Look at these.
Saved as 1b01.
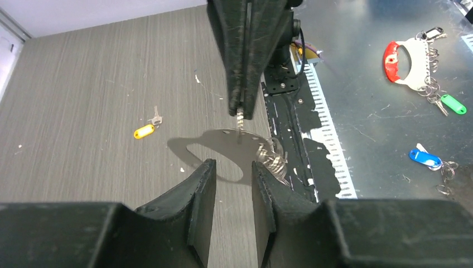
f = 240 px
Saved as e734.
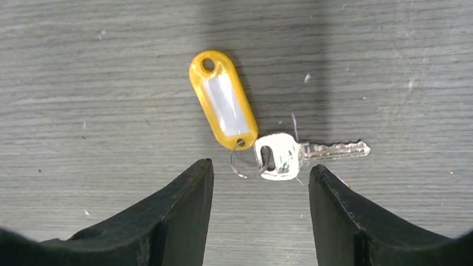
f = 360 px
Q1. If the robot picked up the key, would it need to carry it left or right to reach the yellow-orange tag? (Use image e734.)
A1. left

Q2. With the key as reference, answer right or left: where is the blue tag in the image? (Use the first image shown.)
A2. right

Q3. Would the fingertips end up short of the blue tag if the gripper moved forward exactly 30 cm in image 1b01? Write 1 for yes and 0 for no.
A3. 0

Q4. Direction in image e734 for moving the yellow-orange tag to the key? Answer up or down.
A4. down

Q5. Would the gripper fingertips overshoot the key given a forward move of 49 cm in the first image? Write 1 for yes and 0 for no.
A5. 1

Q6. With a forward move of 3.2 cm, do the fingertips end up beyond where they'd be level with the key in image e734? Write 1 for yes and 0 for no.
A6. 1

